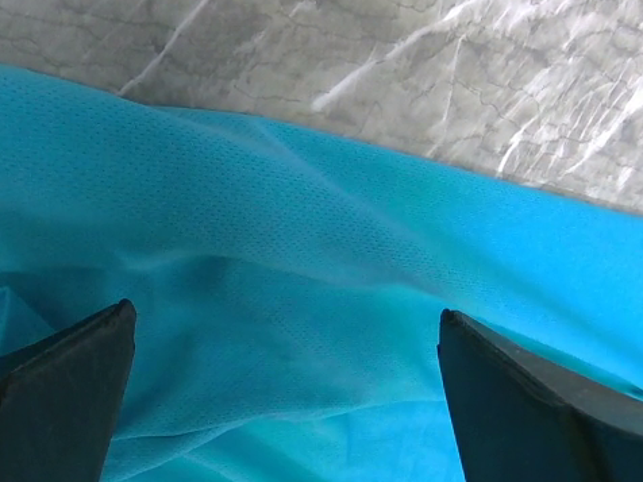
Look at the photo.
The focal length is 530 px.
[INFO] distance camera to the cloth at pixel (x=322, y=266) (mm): 176
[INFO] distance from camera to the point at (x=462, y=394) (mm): 126
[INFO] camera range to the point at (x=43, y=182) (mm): 131
